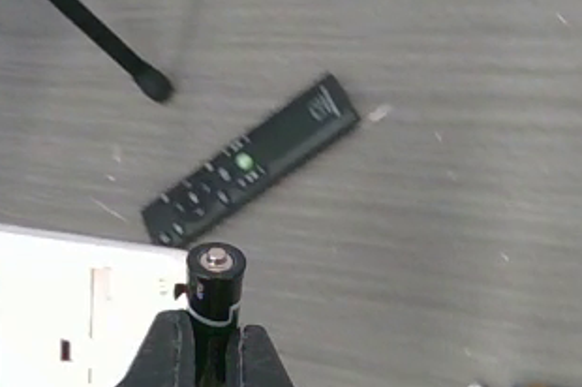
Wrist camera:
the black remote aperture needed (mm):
39
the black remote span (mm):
150
